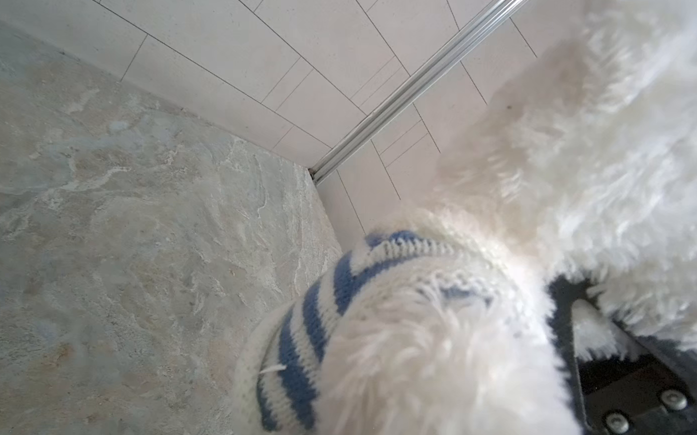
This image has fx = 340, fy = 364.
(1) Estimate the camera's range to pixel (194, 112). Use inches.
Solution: Depth: 27.0 inches.
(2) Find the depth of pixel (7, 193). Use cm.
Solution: About 35.7 centimetres.
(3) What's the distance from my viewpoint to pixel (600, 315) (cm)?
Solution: It's about 11.6 centimetres away.
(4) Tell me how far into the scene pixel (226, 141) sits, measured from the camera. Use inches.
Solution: Roughly 27.2 inches from the viewpoint.
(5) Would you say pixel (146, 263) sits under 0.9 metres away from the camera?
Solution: Yes.
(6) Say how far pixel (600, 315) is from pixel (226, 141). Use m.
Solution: 0.681 metres or so.
